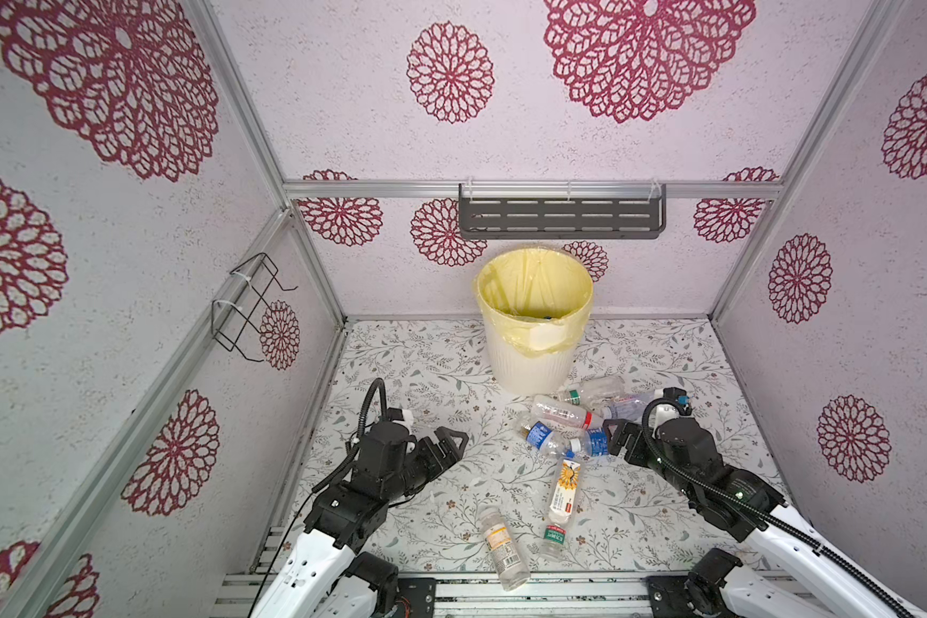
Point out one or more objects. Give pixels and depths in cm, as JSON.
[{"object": "clear green-cap bottle", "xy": [606, 386], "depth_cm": 107.5}, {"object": "yellow plastic bin liner", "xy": [536, 300], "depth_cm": 107.9}, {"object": "white red-cap bottle", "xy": [564, 410], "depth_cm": 96.0}]
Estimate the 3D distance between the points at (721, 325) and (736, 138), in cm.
57.1
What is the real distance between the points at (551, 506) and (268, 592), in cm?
50.8
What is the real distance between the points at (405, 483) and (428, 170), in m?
0.705
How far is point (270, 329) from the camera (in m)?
0.931
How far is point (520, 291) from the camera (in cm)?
105.8
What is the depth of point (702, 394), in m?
1.058
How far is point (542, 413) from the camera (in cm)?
96.0
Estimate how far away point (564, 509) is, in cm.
80.6
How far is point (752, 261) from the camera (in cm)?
109.4
